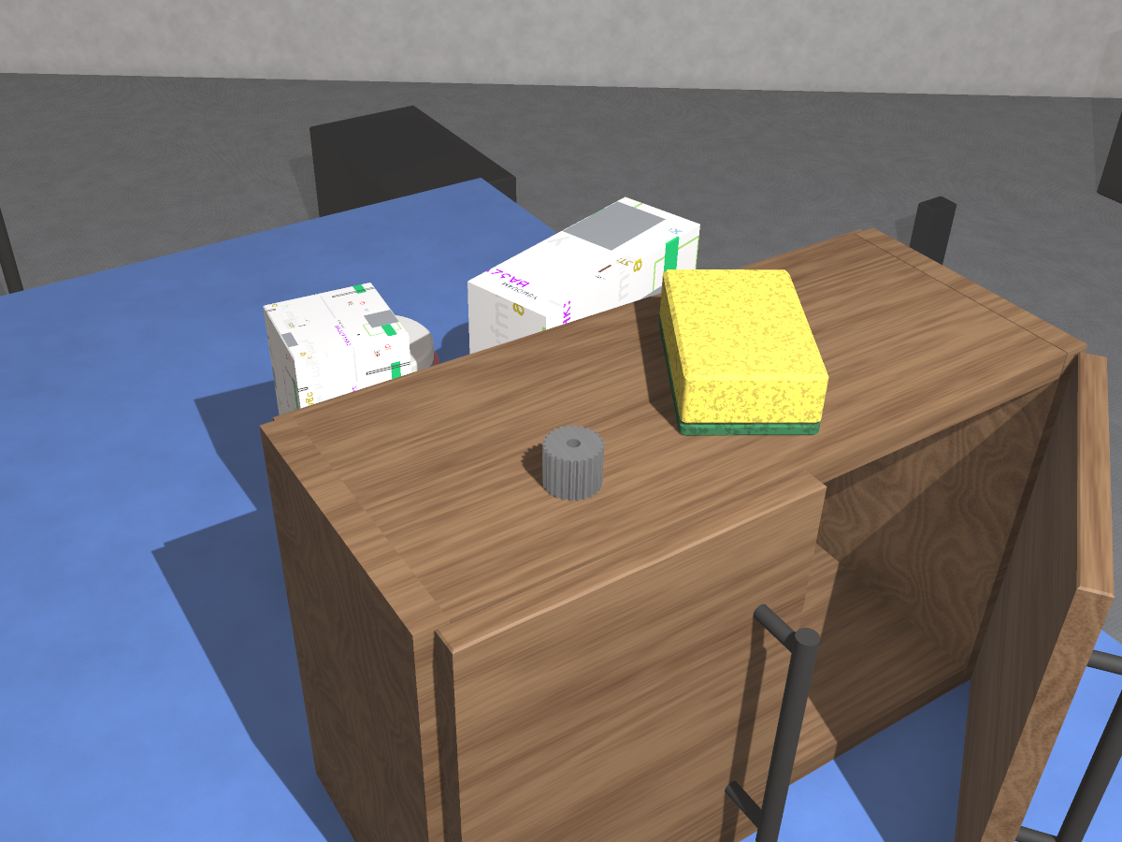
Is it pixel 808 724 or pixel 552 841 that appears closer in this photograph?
pixel 552 841

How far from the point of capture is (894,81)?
155.47 inches

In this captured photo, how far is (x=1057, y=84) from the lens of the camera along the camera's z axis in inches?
155.44

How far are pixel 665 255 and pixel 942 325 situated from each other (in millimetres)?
189

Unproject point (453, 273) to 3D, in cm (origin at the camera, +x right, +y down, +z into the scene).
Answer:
(-10.7, -14.7, 117.8)

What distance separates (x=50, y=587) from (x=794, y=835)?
1.701 ft

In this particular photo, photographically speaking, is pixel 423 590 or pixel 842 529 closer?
pixel 423 590

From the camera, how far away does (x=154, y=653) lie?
2.504ft

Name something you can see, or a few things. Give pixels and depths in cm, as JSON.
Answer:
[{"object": "gear", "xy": [572, 462], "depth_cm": 49.1}]

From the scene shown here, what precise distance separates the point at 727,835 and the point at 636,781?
117mm

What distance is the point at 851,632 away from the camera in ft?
2.52

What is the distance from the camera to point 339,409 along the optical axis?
0.55m

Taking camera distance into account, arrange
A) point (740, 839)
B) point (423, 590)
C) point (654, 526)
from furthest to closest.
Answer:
point (740, 839) → point (654, 526) → point (423, 590)

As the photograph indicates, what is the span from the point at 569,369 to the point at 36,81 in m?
3.90

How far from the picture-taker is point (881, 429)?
0.55 meters

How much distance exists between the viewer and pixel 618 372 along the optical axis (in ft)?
1.92

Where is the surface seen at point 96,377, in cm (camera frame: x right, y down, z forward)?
(-40.1, -3.8, 101.7)

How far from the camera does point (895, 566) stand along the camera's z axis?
2.537 feet
